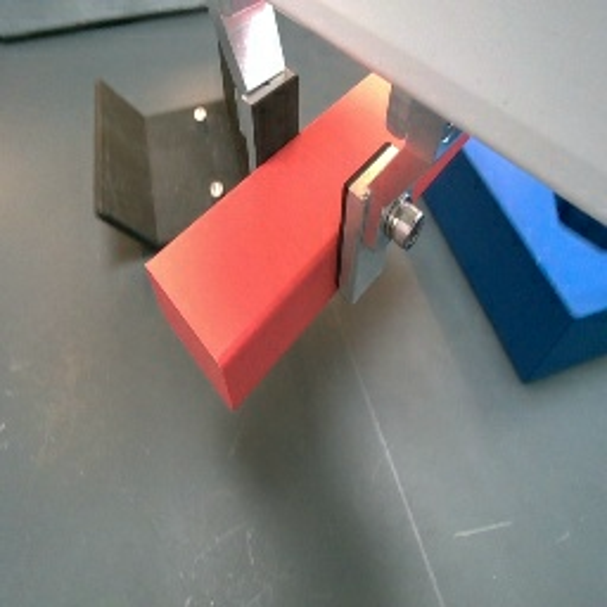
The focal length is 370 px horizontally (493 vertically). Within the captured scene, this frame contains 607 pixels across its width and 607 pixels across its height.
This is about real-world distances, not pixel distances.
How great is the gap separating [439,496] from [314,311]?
9.9cm

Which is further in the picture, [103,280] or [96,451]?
[103,280]

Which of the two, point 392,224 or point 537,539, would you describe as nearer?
point 392,224

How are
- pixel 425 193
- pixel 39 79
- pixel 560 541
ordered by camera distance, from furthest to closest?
pixel 39 79, pixel 425 193, pixel 560 541

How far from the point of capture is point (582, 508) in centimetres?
17.8

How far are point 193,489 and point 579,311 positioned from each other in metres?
0.195

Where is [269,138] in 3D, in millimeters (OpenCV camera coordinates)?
(-11, -51, 153)

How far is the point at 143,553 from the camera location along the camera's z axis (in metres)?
0.168

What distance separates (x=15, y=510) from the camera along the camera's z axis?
17.7cm

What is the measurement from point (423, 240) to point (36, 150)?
0.314m

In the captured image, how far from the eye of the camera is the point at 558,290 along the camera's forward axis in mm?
177

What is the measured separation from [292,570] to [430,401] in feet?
0.321

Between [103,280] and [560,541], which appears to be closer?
[560,541]

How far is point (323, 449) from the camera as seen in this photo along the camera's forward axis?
0.191m

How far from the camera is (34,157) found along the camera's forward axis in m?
0.301

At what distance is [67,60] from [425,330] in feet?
1.301

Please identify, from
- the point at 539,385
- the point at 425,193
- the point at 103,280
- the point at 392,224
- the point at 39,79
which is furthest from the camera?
the point at 39,79

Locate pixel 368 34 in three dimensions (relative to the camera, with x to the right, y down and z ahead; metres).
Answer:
(0.014, -0.041, 0.074)

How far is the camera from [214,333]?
116 millimetres

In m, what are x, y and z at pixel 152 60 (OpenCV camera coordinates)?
(-0.146, -0.185, 0.372)

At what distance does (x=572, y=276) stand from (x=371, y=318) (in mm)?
104

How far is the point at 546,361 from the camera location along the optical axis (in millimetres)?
194

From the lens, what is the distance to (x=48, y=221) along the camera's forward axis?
267 millimetres
